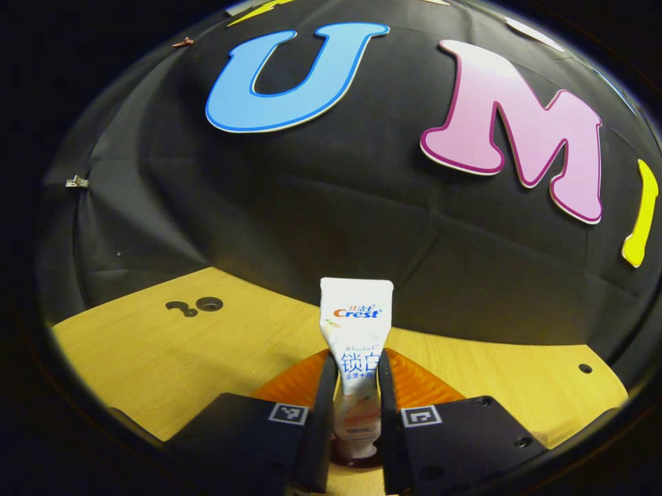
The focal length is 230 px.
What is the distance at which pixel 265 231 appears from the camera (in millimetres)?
375

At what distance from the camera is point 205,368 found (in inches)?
8.06

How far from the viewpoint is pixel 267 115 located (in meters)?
0.28

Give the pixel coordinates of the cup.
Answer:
(353, 458)

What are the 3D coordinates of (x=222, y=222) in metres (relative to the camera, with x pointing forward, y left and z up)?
(0.404, 0.220, 0.057)

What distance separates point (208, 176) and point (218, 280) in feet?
0.82

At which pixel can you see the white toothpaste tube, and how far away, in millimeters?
(357, 324), 122 millimeters

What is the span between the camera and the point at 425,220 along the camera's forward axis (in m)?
0.27

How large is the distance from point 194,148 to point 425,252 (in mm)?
499

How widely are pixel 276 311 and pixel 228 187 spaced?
270mm

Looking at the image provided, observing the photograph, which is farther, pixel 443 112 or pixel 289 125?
pixel 289 125

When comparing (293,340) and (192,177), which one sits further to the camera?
(192,177)

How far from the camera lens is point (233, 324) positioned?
12.28 inches

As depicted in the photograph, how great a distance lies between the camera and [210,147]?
34.2 cm

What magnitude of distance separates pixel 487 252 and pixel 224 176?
1.511 ft

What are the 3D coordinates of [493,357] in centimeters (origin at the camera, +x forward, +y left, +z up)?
(27.4, -28.9, -23.0)

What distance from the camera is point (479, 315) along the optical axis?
0.959ft

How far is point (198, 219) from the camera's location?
0.42 m

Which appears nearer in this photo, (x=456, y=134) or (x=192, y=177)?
(x=456, y=134)
